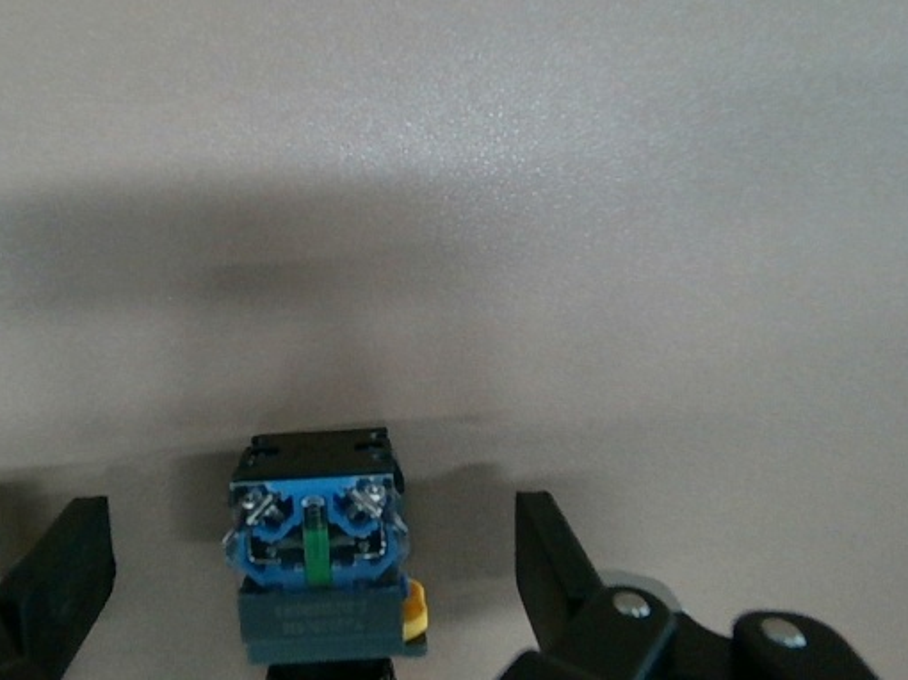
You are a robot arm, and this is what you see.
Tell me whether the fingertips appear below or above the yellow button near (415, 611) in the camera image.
above
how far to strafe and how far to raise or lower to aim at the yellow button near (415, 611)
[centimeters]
right 2.3, then down 1.4
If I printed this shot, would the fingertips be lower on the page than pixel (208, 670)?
no
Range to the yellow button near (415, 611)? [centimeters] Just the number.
14.6
